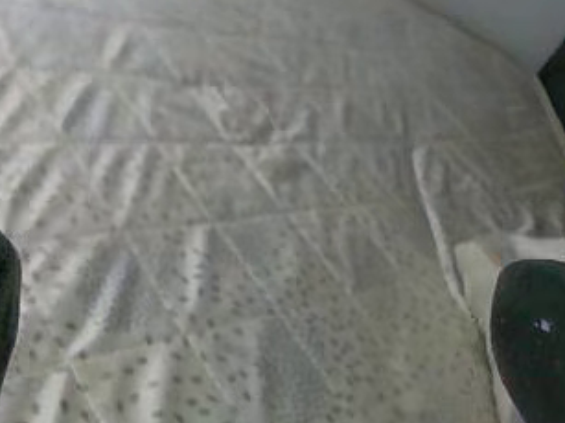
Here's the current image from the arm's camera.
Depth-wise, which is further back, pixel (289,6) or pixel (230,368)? Pixel (289,6).
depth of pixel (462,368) 66.9 cm.
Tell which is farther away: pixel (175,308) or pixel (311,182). Pixel (311,182).
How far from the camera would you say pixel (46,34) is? 68.3 cm.
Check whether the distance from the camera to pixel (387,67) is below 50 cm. No.
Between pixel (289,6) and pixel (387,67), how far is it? 15.8 cm.
